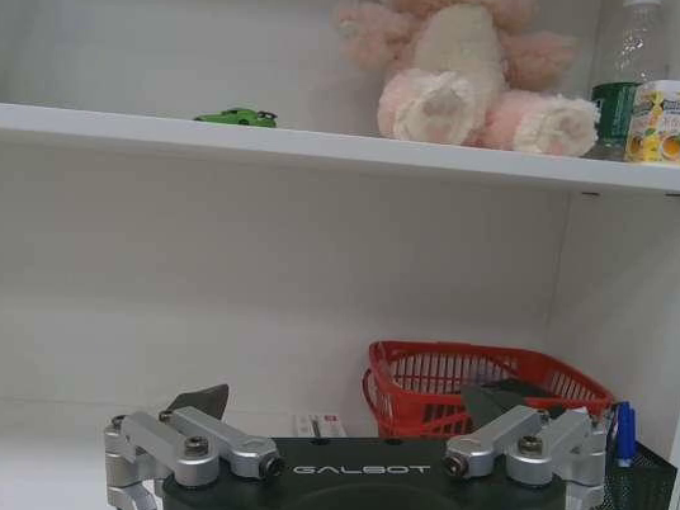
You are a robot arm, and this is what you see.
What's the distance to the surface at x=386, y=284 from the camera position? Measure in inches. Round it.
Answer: It's roughly 26 in from the lens.
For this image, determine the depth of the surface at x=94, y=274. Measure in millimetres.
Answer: The surface at x=94, y=274 sits about 615 mm away.
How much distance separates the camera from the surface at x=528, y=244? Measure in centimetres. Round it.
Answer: The surface at x=528, y=244 sits about 67 cm away.
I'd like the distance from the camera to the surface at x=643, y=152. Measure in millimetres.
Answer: I'd estimate 472 mm.
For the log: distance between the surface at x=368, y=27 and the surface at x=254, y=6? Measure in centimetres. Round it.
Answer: They're about 17 cm apart.
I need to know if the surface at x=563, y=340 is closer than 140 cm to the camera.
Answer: yes
